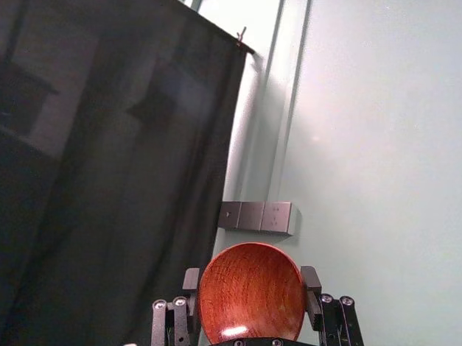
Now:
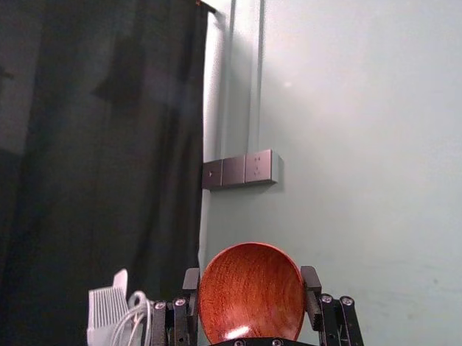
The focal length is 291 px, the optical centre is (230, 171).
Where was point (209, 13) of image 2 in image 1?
[248, 54]
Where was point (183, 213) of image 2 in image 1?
[196, 249]
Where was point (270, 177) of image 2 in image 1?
[286, 230]
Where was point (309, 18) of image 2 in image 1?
[345, 77]
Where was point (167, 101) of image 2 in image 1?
[196, 137]
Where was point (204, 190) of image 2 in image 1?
[219, 228]
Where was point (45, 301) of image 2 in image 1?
[51, 321]
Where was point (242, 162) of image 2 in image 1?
[261, 209]
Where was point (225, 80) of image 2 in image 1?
[255, 122]
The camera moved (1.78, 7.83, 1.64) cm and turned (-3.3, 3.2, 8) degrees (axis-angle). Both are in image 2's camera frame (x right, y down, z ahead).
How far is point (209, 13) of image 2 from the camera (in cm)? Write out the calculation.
In image 1: (248, 54)
Lens distortion: small
Without the rotation = (248, 54) rotated by (3.3, -3.2, -8) degrees = (214, 34)
Parallax in y = 34 − 13 = 21 px
Pixels from centre = 34 − 171 = -137 px
Depth = (focal length × move down − pixels from centre × move ahead) / parallax = (291 × 7.83 − (-137) × 1.64) / 21 = (2278.53 − (-224.68)) / 21 = 2503.21 / 21 = 119.2 cm
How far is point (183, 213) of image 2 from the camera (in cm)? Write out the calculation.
In image 1: (196, 249)
Lens distortion: small
Without the rotation = (196, 249) rotated by (3.3, -3.2, -8) degrees = (190, 237)
Parallax in y = 237 − 213 = 24 px
Pixels from centre = 237 − 171 = 66 px
Depth = (focal length × move down − pixels from centre × move ahead) / parallax = (291 × 7.83 − 66 × 1.64) / 24 = (2278.53 − 108.24) / 24 = 2170.29 / 24 = 90.4 cm
